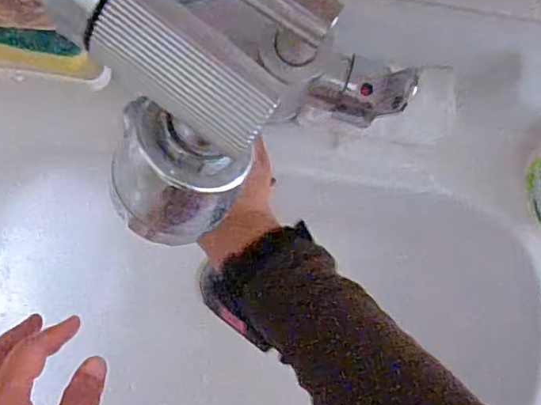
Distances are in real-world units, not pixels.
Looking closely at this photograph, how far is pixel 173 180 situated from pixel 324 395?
8.73 inches

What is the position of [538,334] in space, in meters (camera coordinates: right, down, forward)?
(0.242, 0.124, 0.513)

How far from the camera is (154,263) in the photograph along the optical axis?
495 mm

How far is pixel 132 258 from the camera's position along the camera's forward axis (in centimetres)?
49.4

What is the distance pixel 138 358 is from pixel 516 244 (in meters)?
0.355

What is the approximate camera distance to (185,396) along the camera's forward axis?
0.474 meters

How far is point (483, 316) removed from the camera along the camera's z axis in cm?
53.4

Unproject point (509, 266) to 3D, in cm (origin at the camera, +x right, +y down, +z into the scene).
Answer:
(21.5, 6.2, 51.7)

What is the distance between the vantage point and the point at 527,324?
1.688 ft

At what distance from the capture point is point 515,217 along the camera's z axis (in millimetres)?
505

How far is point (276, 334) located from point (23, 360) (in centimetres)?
16.4

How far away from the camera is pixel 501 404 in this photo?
0.528 meters

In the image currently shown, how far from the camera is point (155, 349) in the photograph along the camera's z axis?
48.5 centimetres

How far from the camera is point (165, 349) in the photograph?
1.592 ft

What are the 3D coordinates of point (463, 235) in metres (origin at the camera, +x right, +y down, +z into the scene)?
(0.179, 0.034, 0.536)

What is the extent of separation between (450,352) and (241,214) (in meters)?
0.293
